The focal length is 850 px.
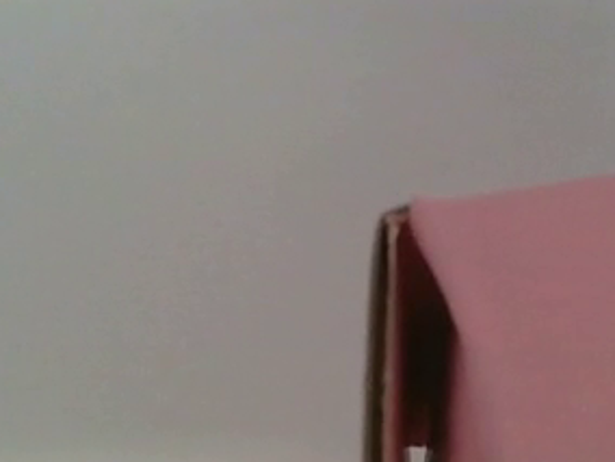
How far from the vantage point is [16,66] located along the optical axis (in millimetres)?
299

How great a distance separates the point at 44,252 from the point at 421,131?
0.13 m

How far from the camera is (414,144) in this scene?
0.996ft

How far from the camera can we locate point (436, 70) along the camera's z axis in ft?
1.04

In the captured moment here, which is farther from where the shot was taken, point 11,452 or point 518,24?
point 518,24

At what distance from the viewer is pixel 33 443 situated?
0.813 feet

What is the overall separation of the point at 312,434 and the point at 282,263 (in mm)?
57

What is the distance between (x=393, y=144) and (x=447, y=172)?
22 mm

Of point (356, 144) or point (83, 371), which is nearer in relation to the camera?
point (83, 371)

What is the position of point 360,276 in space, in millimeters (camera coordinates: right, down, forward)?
(18, 15, 280)

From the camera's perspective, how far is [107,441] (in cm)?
25.0

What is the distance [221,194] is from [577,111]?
0.14 meters

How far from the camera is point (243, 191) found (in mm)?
288

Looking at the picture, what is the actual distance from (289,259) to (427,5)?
121 mm

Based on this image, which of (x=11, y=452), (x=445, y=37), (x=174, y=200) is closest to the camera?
(x=11, y=452)

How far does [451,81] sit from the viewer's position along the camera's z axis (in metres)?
0.32

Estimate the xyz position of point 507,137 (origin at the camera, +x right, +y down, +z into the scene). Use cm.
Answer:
(7.4, -3.4, 30.9)

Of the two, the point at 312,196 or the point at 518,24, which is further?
the point at 518,24

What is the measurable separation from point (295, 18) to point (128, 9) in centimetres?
5.8

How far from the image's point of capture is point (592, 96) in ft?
1.06

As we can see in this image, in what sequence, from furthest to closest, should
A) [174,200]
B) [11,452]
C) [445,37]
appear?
[445,37] > [174,200] > [11,452]

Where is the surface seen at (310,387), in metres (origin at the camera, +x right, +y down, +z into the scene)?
(0.001, 0.048, 0.262)

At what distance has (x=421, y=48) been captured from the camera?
322mm
